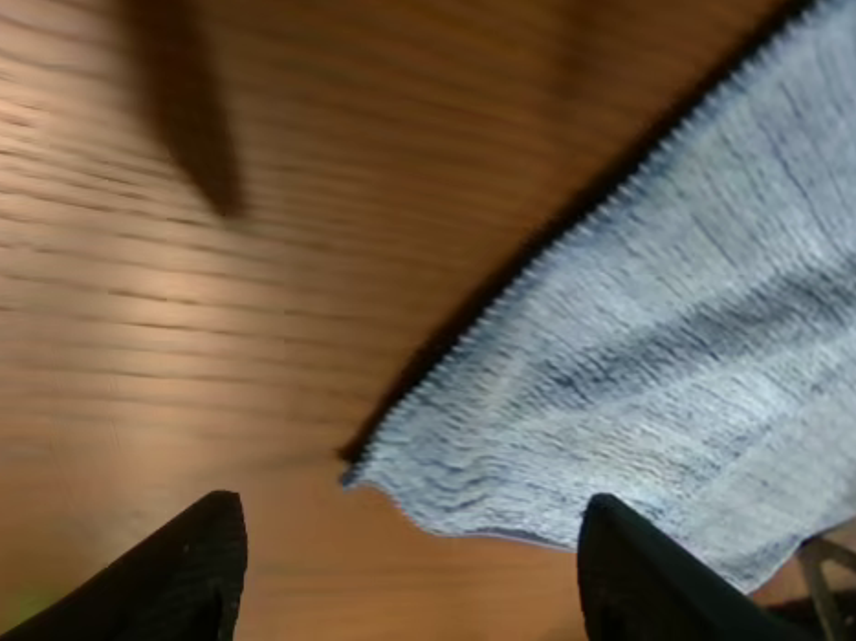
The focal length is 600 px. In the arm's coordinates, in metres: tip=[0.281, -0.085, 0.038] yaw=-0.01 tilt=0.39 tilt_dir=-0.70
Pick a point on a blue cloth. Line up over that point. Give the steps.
Blue cloth: at (721, 365)
Going straight down, the gripper lands at: (334, 323)
Gap right in the picture: about 0.121 m
Gap up in the picture: about -0.047 m
Picture right, in the arm's axes = (cos(yaw), sin(yaw)) = (cos(-0.01), sin(-0.01)) = (1.000, -0.010)
Picture up, in the arm's axes = (-sin(yaw), cos(yaw)) = (0.010, 1.000)
Move = gap right * picture right + gap up * picture up = 0.121 * (1.000, -0.010) + (-0.047) * (0.010, 1.000) = (0.121, -0.048) m
New position = tip + move = (0.281, -0.085) + (0.121, -0.048) = (0.402, -0.133) m
Length of the move = sqrt(0.121^2 + (-0.048)^2) = 0.130 m
Already lined up (within 0.02 m)? 0.130 >= 0.02, so no
